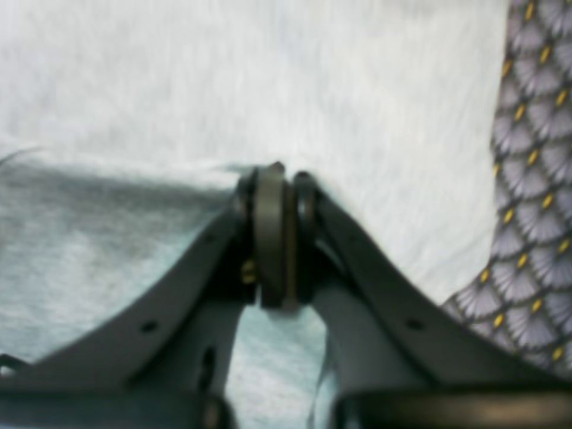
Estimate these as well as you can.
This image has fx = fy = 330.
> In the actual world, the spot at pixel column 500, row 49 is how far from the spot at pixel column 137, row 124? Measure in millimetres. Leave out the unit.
231
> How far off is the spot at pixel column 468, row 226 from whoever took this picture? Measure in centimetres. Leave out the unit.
20.3
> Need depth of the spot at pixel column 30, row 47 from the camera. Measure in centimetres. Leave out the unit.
18.8
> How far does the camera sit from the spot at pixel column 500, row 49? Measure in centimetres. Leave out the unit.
20.7
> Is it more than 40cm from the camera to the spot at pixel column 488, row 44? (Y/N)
N.
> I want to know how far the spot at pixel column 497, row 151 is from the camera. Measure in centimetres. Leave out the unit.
21.2
